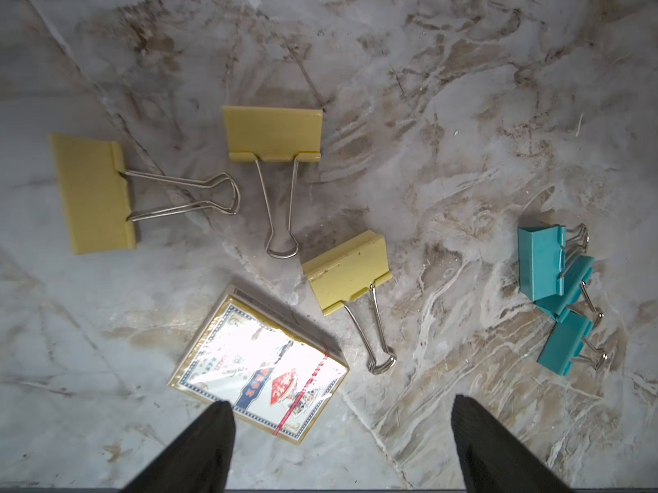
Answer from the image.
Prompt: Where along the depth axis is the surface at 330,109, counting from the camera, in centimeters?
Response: approximately 16.8 centimeters

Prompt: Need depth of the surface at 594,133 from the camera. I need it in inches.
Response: approximately 8.3 inches

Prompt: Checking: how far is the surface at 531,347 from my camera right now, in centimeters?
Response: approximately 23.3 centimeters

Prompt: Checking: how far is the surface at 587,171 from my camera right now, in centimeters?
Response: approximately 21.6 centimeters

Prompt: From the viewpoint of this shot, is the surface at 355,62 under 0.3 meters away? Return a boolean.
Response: true

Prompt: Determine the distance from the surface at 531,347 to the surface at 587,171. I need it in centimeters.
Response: approximately 14.5 centimeters

